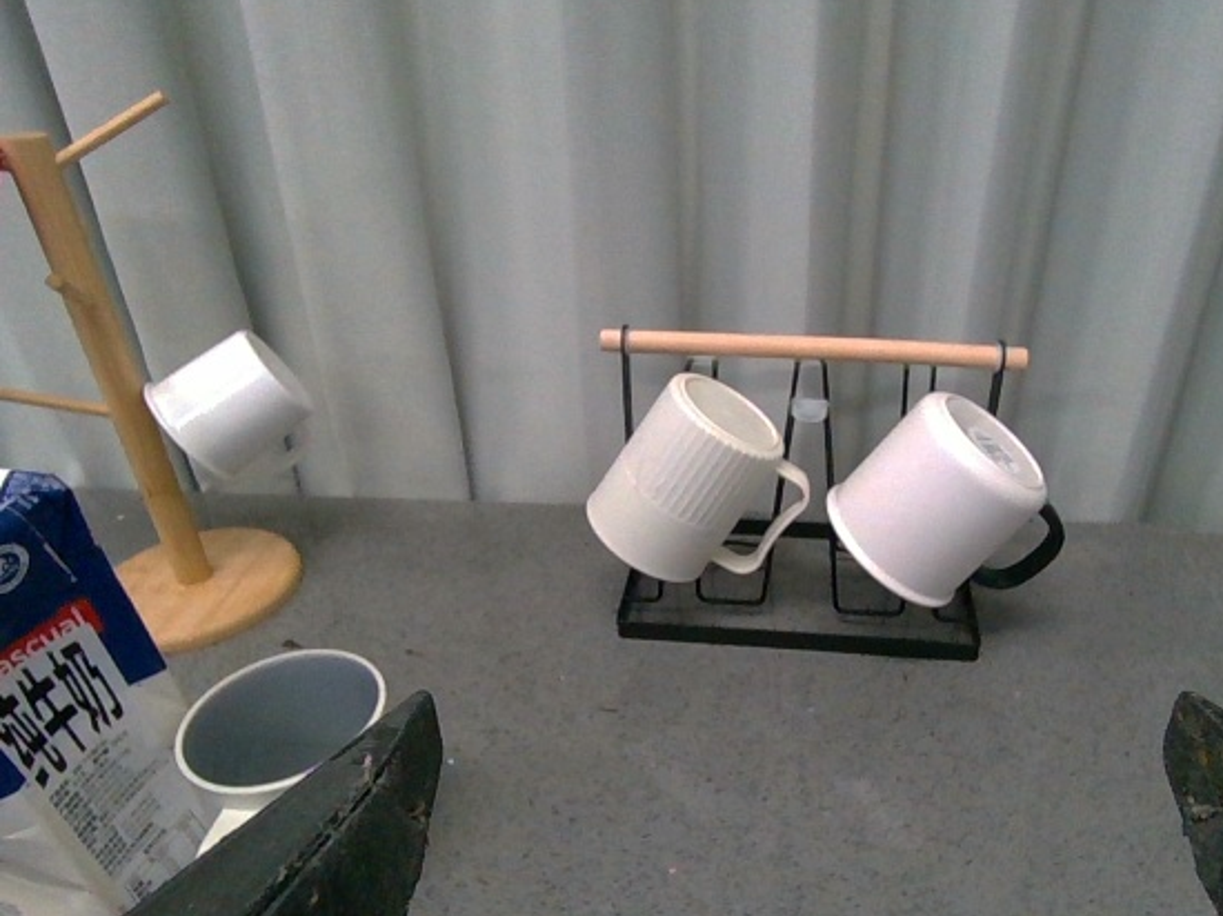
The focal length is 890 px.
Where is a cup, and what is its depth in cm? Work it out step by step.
Pixel: (699, 461)
Opposite edges: (647, 572), (759, 412)
Span in the image = √((759 - 647)² + (572 - 412)²) = 195 px
Actual span ≈ 11.2 cm
Distance = focal length × actual span / span in the image = 890 × 11.2 / 195 = 51.1 cm
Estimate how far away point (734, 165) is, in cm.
58.5
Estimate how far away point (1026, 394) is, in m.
0.678
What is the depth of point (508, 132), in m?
0.562
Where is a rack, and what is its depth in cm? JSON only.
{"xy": [828, 605], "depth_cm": 58.2}
